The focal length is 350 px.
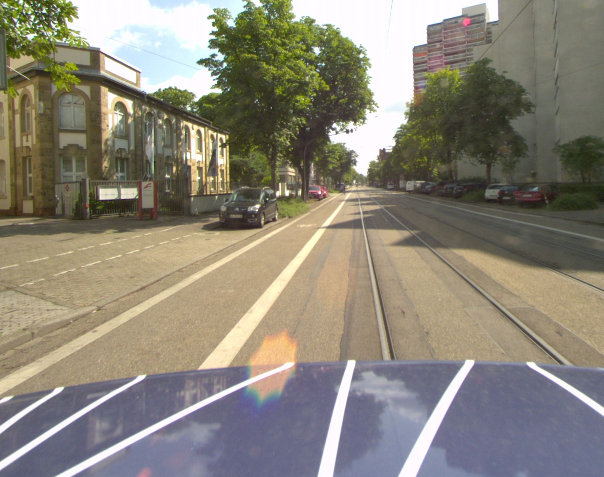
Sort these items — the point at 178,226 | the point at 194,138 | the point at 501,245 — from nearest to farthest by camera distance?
the point at 501,245, the point at 178,226, the point at 194,138

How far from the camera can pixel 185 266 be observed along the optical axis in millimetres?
8662

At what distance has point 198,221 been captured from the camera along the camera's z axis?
1740 cm

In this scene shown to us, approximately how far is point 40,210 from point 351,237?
18285 millimetres

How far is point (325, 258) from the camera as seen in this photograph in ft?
27.3

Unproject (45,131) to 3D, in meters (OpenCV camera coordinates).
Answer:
(-13.48, -5.89, 20.34)

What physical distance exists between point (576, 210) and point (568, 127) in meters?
14.5

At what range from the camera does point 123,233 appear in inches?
558

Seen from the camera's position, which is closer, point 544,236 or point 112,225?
point 544,236

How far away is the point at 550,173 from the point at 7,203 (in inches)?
1683

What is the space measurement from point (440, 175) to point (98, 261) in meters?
72.9

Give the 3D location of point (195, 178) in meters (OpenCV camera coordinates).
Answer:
(-9.32, -5.62, 33.06)

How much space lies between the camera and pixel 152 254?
10.2 m

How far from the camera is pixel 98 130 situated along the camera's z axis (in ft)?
69.3

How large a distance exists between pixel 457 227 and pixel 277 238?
6.44 metres

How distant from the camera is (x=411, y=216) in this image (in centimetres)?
1669

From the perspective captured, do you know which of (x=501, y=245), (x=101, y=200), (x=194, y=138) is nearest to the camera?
(x=501, y=245)

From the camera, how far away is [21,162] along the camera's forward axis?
22.3m

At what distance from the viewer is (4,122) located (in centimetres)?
2325

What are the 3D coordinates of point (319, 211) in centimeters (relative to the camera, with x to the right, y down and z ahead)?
(135, -187, 2357)

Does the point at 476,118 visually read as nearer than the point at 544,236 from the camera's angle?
No

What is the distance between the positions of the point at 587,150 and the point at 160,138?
31.4 meters

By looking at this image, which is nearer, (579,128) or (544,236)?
(544,236)
